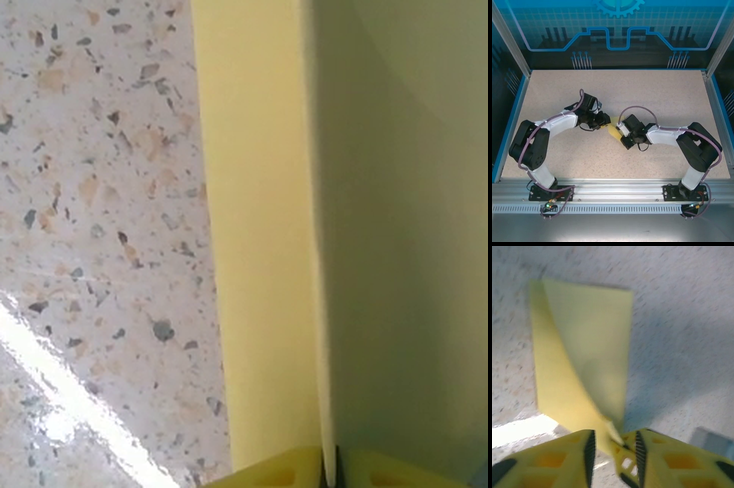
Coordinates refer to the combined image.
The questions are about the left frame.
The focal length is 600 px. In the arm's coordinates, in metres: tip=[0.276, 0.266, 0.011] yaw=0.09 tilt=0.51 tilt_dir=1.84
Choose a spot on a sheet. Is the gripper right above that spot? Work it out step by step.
Sheet: at (487, 163)
Where the gripper would land: (334, 472)
Error right in the image ≈ 0.025 m
Error up in the image ≈ 0.050 m
Image right, in the arm's axes = (cos(yaw), sin(yaw)) = (cos(0.09), sin(0.09)) = (0.996, 0.090)
Image up, in the arm's axes = (-sin(yaw), cos(yaw)) = (-0.090, 0.996)
Move = error right × image right + error up × image up = 0.025 × (0.996, 0.090) + 0.050 × (-0.090, 0.996) = (0.020, 0.052) m
Goal = tip + move = (0.276, 0.266) + (0.020, 0.052) = (0.296, 0.318) m
Length of the move = √(0.020² + 0.052²) = 0.056 m
Lined up (within 0.02 m)? 0.056 ≥ 0.02, so no
